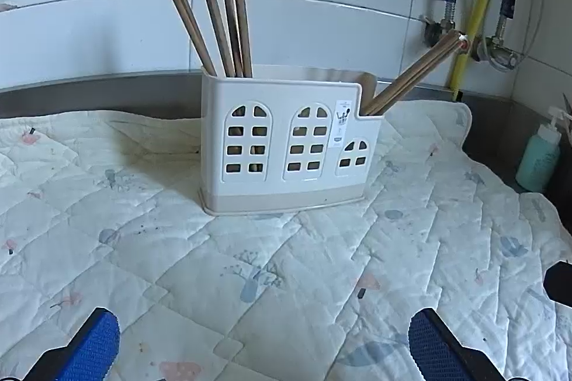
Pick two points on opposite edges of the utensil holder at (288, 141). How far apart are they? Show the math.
True size ~ 15.6 cm
Opposite edges: (291, 210), (292, 66)
Size in pixels = sqrt((292 - 291)**2 + (210 - 66)**2) = 144 px
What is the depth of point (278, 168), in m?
0.36
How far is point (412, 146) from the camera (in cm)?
55.8
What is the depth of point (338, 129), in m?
0.35
